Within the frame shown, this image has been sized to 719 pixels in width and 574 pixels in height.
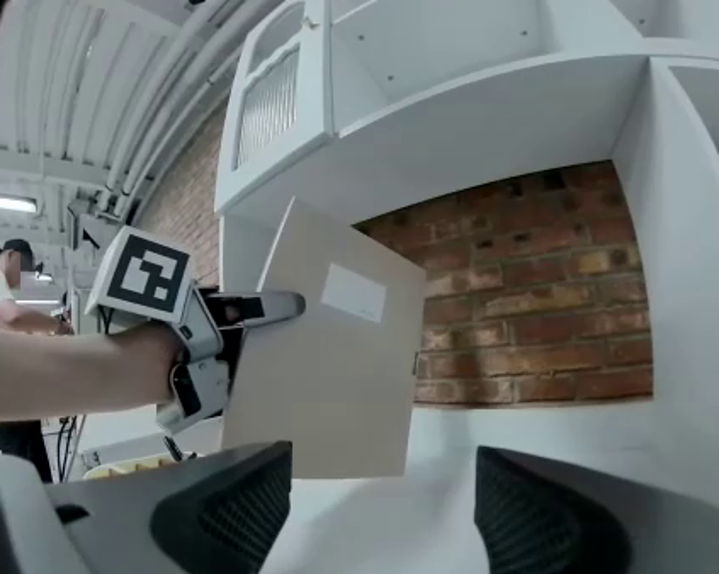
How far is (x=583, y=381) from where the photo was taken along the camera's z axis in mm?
354

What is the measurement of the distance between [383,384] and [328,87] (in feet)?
1.456

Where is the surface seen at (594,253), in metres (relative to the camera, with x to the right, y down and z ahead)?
(0.435, -0.077, 0.374)

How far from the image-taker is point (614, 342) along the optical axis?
1.094ft

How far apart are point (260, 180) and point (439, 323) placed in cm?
44.0

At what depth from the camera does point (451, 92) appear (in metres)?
0.256

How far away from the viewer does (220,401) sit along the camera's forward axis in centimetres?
19.7

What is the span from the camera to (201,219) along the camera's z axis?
1.257 meters

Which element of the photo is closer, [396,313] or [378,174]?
[396,313]

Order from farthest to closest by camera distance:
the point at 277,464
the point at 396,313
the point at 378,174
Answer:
the point at 378,174, the point at 396,313, the point at 277,464

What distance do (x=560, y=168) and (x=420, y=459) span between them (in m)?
0.642

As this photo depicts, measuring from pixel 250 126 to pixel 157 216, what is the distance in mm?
1988

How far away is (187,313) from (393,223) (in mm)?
522

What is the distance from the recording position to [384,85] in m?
0.550

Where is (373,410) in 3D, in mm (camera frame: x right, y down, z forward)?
(16, 160, 309)

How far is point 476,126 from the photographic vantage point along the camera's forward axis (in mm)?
307

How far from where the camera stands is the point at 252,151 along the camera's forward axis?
446 mm

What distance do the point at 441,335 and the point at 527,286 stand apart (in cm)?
20.5

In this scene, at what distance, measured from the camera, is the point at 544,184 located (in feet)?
1.434

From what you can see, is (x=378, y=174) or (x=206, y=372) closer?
(x=206, y=372)

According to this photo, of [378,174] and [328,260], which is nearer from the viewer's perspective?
[328,260]

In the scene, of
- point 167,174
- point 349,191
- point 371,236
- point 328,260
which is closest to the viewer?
point 328,260

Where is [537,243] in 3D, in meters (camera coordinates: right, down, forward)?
(0.346, -0.094, 0.437)
